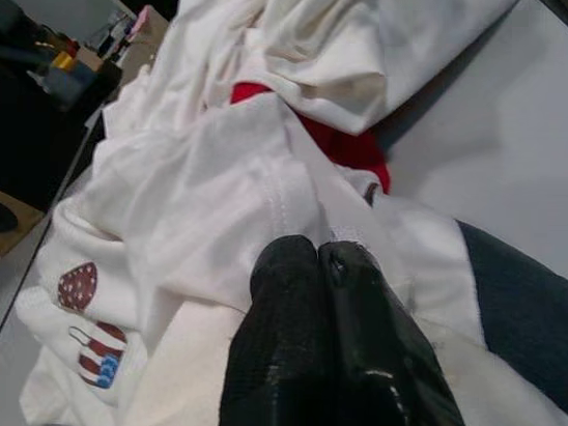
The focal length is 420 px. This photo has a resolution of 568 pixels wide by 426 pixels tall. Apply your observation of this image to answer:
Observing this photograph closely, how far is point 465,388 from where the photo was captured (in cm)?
9.2

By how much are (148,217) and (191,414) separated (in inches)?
3.16

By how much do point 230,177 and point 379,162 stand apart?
3.93 inches

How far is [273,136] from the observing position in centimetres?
16.0

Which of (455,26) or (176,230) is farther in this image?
(455,26)

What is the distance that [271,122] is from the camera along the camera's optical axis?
0.533 ft

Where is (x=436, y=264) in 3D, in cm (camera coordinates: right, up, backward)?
(4.7, -1.6, -12.9)

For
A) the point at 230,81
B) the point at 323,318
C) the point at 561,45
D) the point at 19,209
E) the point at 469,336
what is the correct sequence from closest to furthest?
the point at 323,318 < the point at 469,336 < the point at 561,45 < the point at 230,81 < the point at 19,209

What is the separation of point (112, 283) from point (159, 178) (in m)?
0.096

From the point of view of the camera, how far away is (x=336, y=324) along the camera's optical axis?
0.068m

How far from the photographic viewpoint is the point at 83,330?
0.242 m

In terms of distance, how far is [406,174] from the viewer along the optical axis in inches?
8.15

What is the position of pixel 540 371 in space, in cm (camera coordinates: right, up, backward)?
(6.1, -3.7, -9.8)

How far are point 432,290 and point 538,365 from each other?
3.4cm

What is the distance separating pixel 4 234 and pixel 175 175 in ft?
2.714

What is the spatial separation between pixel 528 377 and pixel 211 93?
231 mm

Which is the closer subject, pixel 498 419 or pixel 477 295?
pixel 498 419

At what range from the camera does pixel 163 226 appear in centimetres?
15.0

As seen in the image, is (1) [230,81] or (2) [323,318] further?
(1) [230,81]

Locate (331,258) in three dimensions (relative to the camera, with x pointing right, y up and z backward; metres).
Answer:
(0.010, -0.009, -0.086)

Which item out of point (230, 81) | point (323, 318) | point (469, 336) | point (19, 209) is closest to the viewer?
point (323, 318)

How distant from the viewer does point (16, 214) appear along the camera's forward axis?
2.492 ft

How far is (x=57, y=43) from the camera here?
1018 mm
